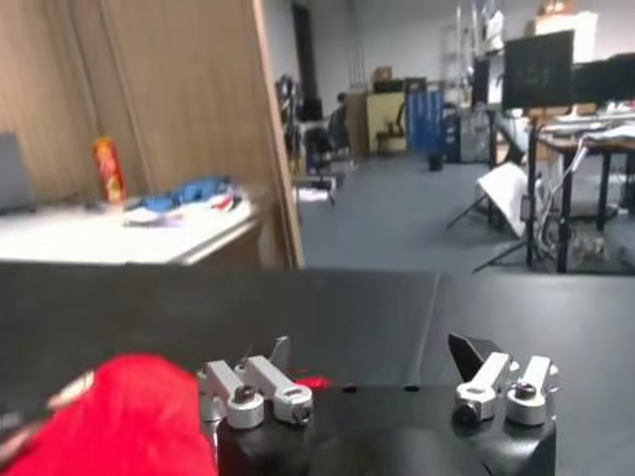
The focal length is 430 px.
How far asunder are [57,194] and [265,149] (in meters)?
0.898

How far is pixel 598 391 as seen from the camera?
336 mm

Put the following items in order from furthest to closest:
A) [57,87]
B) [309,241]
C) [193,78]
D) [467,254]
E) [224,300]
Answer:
[309,241]
[467,254]
[57,87]
[193,78]
[224,300]

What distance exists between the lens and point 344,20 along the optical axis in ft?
21.328

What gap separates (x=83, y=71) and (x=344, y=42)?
5583mm

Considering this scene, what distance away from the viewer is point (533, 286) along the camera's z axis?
0.520 metres

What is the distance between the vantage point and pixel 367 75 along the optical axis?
262.73 inches

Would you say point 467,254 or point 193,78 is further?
point 467,254

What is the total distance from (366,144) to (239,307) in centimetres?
667.0

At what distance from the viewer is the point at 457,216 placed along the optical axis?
3564 millimetres

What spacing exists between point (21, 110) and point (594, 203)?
12.333 feet

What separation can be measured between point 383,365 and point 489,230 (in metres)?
2.986

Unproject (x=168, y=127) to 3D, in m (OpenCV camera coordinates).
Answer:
(-0.520, -0.389, 1.548)

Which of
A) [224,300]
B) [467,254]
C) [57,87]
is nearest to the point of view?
[224,300]

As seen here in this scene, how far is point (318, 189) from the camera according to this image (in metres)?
5.057

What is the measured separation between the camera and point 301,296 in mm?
581

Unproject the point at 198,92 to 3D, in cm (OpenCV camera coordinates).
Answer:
(-40.3, -49.7, 149.6)

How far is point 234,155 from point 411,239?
191.5 cm

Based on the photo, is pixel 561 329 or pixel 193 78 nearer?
pixel 561 329

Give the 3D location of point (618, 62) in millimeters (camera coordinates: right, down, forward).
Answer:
(2302, -1340, 3075)

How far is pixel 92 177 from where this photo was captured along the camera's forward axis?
1.841m

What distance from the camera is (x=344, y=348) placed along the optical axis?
1.481 ft
